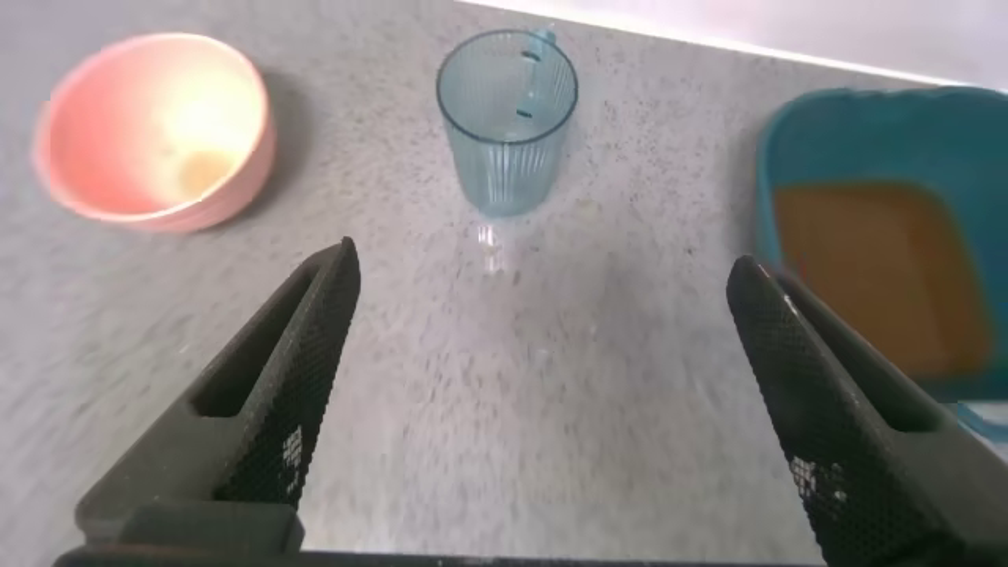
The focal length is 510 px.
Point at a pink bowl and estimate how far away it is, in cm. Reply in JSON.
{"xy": [155, 136], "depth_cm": 38.2}
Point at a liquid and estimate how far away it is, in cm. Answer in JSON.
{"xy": [873, 244], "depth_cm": 38.1}
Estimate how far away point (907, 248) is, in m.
0.380
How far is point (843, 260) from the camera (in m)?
0.378
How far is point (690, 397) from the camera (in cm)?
34.9
